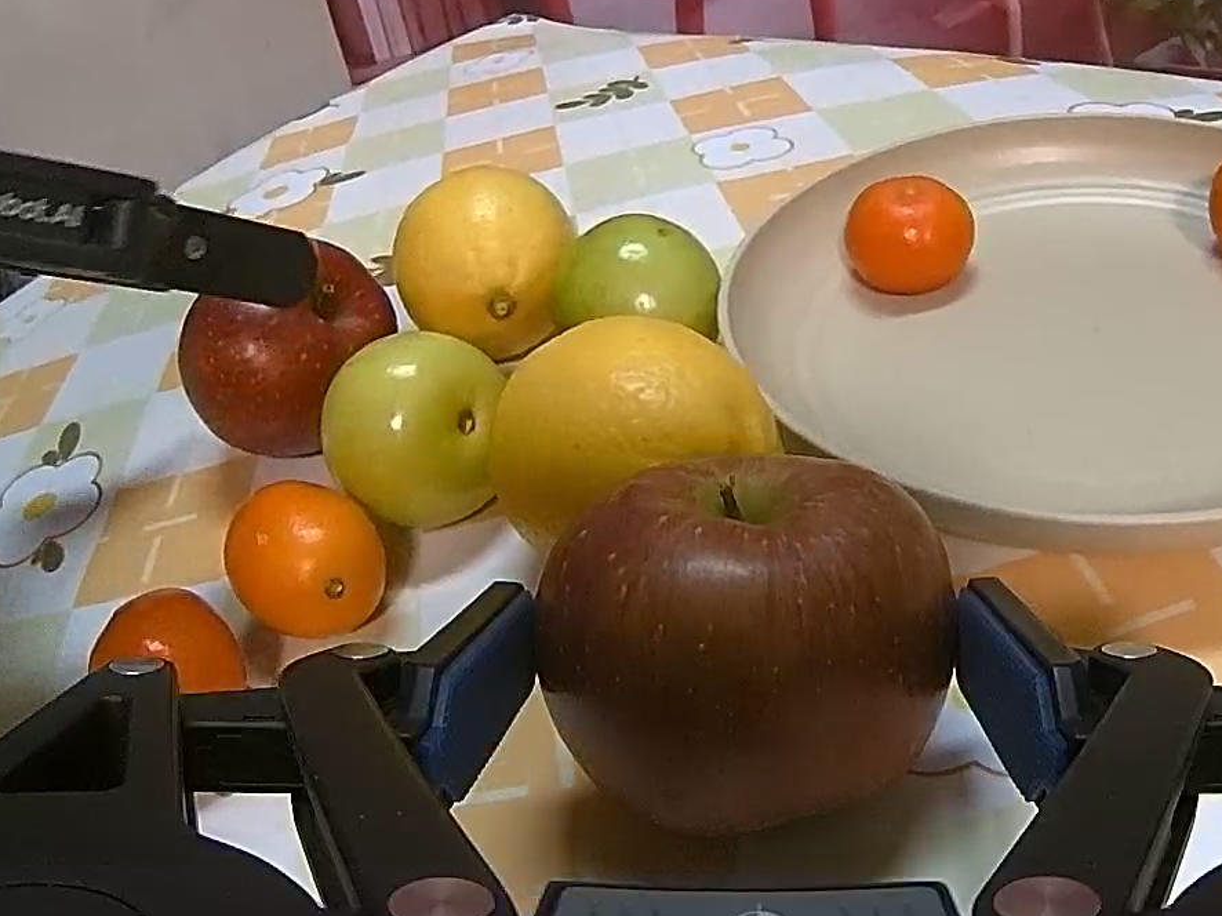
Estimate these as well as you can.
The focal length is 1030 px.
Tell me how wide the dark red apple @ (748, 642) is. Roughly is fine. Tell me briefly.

The true width of the dark red apple @ (748, 642) is 2in.

